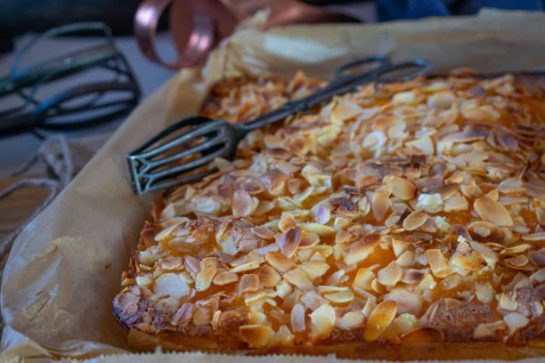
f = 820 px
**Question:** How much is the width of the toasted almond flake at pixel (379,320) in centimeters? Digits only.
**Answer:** 0.9

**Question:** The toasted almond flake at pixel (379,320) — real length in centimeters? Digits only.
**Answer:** 2.2

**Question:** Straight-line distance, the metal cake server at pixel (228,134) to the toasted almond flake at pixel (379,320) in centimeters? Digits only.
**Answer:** 16.9

